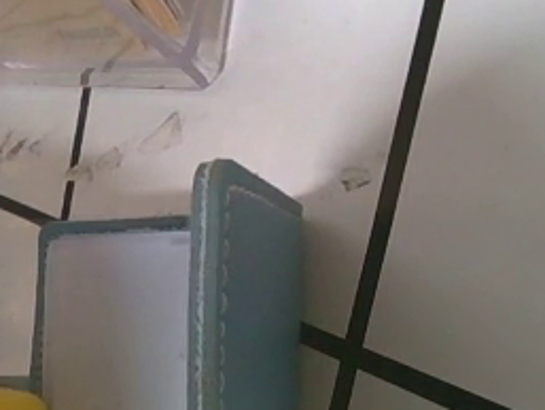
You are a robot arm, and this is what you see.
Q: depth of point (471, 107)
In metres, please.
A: 0.137
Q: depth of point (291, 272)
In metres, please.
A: 0.144
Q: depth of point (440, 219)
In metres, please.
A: 0.139
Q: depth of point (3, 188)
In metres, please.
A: 0.242
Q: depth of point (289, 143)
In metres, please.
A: 0.164
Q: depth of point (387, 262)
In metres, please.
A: 0.146
